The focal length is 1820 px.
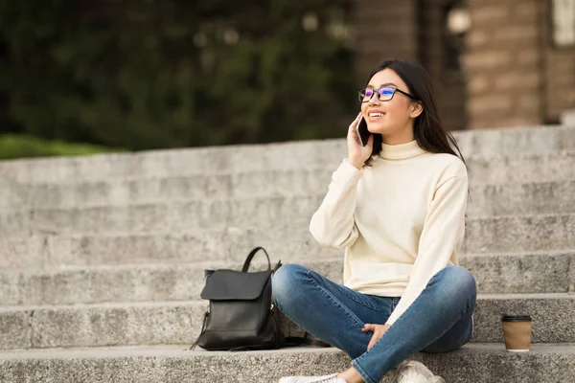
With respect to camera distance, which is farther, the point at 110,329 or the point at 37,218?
the point at 37,218

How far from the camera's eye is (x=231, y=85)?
29625 mm

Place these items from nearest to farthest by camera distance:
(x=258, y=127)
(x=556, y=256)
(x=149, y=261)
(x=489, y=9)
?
(x=556, y=256) → (x=149, y=261) → (x=489, y=9) → (x=258, y=127)

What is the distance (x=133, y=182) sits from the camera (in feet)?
45.6

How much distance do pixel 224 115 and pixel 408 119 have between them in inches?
890

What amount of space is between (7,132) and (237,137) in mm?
4654

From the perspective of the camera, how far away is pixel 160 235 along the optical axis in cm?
1119

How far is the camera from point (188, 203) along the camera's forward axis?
12.4 m

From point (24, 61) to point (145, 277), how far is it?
71.4ft

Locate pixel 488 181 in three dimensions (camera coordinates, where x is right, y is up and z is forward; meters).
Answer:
(1.36, 0.07, 12.32)

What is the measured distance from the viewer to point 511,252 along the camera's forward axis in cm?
1010

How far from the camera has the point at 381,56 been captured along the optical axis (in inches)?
1245

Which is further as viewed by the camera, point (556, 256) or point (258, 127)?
point (258, 127)

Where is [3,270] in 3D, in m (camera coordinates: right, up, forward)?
(-1.80, -0.50, 11.55)

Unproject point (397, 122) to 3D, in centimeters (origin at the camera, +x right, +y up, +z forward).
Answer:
(49, 31, 820)

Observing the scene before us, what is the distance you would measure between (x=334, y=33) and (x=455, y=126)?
2731mm

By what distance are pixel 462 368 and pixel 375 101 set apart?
4.16 ft

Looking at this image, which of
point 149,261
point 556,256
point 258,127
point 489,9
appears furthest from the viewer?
point 258,127

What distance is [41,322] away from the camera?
9625 mm

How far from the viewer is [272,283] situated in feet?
25.9

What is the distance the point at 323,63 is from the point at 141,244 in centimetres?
1941

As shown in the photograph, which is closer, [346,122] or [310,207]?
[310,207]

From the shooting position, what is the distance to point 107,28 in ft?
104
